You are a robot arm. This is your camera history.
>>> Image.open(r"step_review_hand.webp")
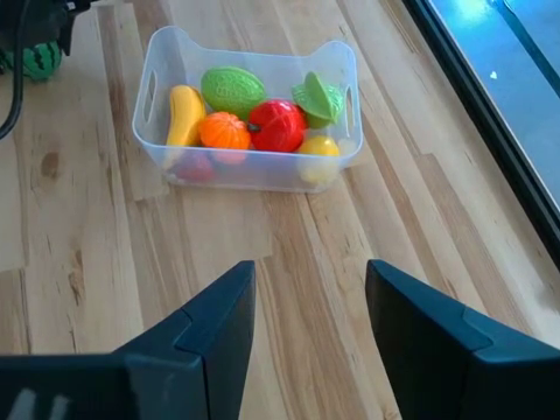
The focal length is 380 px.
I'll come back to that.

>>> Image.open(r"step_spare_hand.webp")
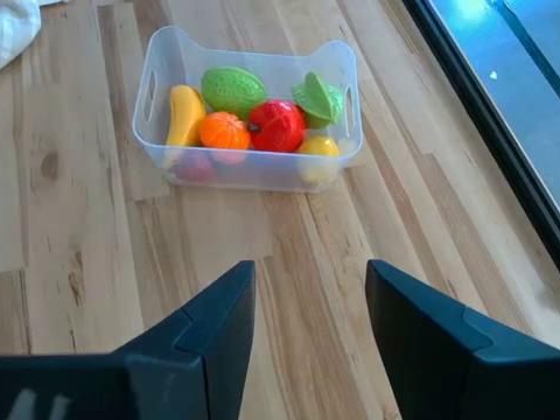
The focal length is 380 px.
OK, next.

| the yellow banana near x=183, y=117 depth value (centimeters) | 38 |
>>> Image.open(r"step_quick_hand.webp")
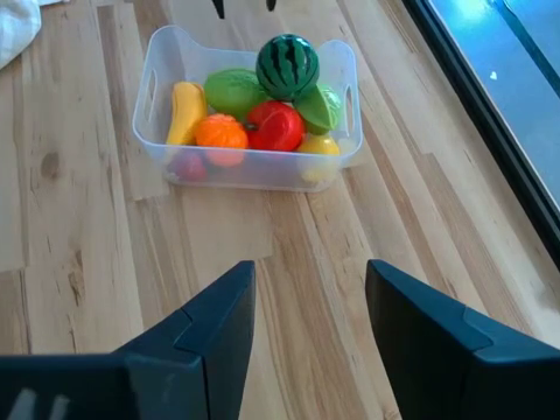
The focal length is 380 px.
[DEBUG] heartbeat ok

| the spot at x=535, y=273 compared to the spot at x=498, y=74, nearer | spot at x=535, y=273 |
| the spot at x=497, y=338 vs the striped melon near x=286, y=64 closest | spot at x=497, y=338 |
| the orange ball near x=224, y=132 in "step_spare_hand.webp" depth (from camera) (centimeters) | 37 |
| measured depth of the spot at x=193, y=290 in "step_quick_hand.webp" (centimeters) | 34 |
